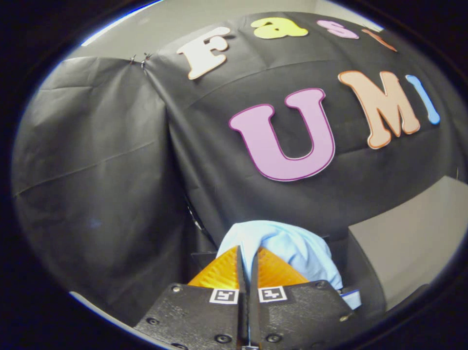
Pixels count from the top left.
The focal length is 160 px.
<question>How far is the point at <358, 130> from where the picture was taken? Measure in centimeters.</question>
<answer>35.5 cm.</answer>
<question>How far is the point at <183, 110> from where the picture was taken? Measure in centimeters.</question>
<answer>54.3 cm.</answer>
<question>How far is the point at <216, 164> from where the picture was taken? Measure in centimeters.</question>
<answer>55.9 cm.</answer>
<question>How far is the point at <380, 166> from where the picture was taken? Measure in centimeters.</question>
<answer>35.9 cm.</answer>
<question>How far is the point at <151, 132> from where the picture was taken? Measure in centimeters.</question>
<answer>46.8 cm.</answer>
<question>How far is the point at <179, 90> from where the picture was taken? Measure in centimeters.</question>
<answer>52.7 cm.</answer>
